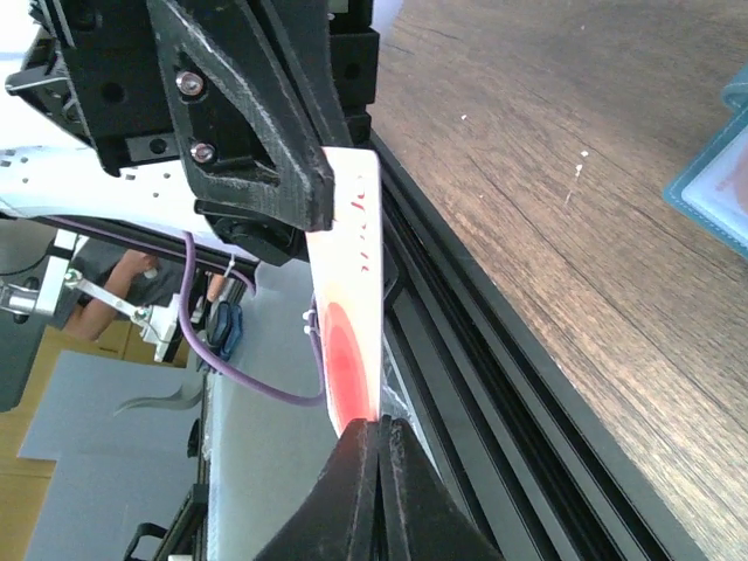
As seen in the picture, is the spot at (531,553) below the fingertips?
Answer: Yes.
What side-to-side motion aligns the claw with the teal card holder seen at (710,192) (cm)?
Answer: Right 13.3 centimetres.
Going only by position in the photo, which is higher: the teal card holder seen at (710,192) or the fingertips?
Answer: The teal card holder seen at (710,192).
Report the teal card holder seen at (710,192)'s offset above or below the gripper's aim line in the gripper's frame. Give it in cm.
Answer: Up 2.7 centimetres.
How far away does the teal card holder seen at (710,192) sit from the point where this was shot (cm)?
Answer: 18.2 centimetres.
